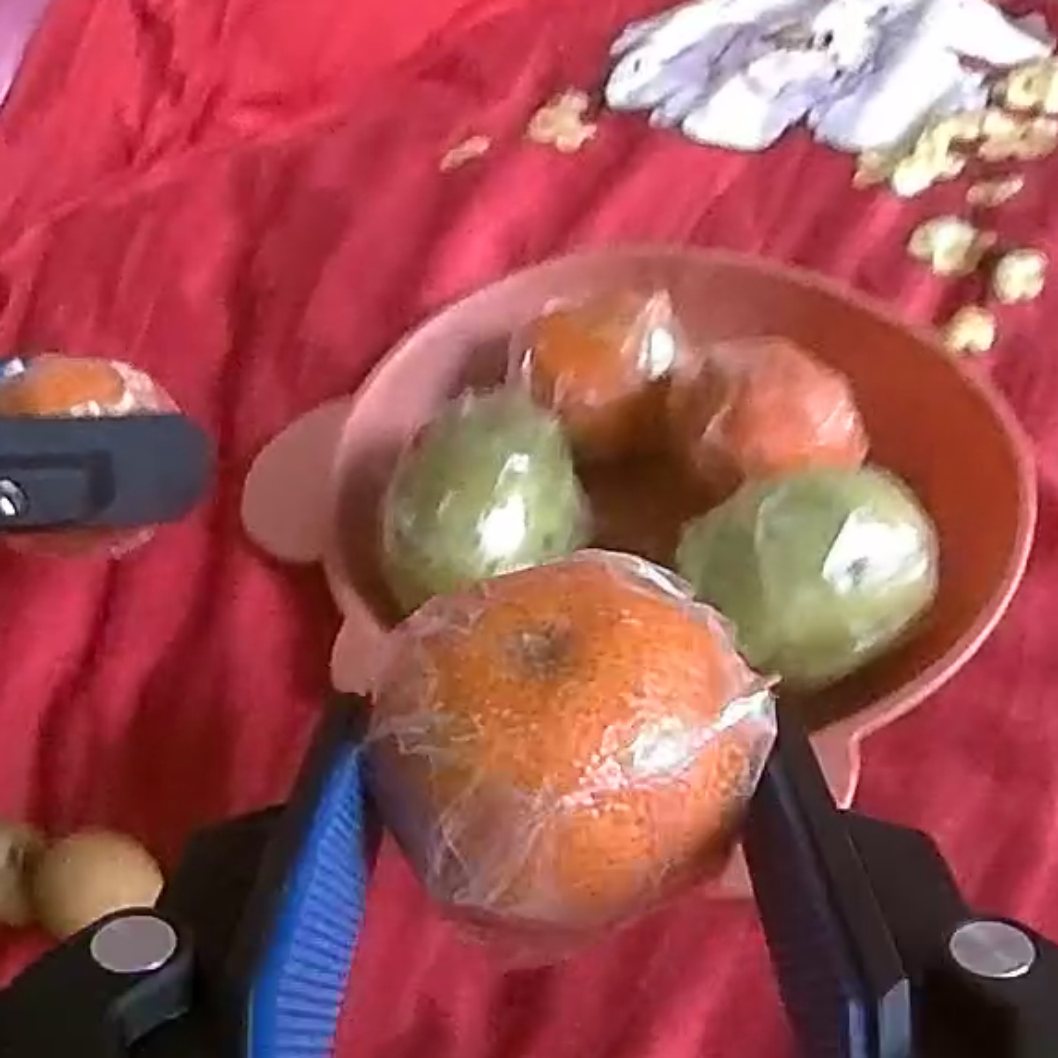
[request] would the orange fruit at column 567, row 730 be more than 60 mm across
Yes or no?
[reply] no
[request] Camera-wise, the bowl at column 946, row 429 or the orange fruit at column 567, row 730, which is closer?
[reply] the orange fruit
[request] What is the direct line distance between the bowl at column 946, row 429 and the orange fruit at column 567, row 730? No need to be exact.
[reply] around 156 mm
